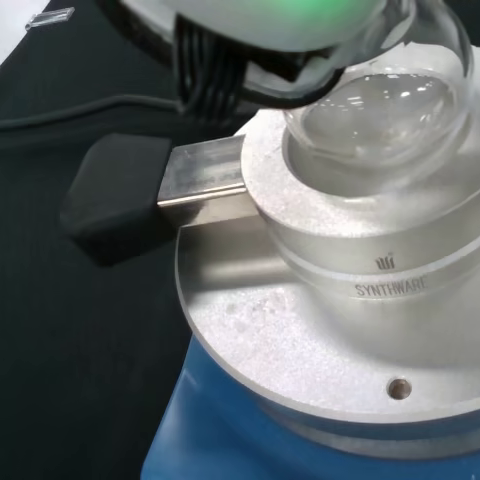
1. How wide is the black handle @ (116, 195), for grasping purposes? Roughly is fine.
3 cm
2. dist the black handle @ (116, 195) to the silver block @ (396, 259)? Roughly is fine.
9 cm
3. Check which of the black handle @ (116, 195) and the flask @ (381, 99) is farther from the camera.
the black handle
4. Give me the depth of the silver block @ (396, 259). Roughly is fine.
15 cm
